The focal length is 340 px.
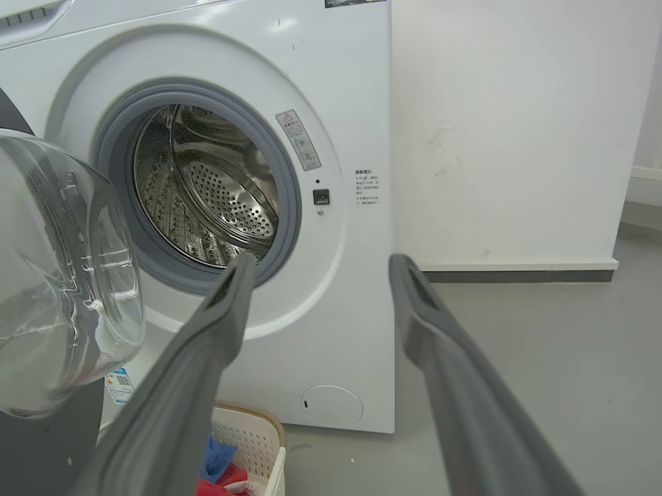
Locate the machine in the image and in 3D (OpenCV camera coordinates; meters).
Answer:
(325,104), at (-0.007, -0.171, 0.402)

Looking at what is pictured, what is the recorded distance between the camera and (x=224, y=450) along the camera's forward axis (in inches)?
21.56

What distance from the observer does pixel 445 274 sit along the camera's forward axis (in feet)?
3.665

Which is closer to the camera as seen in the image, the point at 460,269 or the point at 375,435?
the point at 375,435

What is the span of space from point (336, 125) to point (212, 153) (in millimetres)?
536

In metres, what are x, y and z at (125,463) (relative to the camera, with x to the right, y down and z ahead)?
(-0.033, 0.035, 0.053)

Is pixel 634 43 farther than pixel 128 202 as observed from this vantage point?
Yes

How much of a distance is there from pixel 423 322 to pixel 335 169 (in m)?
0.384

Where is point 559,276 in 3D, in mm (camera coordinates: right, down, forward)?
(702, 87, 1065)

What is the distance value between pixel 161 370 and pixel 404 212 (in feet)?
3.330

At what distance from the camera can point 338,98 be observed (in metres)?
0.397

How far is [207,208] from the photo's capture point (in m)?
0.882

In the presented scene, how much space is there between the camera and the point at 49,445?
10.61 inches

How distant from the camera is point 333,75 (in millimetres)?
388

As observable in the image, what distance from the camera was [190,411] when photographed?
2.65 inches

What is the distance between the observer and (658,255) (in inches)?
45.22

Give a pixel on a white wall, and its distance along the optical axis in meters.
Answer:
(517, 130), 0.917 meters

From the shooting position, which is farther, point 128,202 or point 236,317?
point 128,202

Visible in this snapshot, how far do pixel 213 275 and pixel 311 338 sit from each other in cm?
20.2
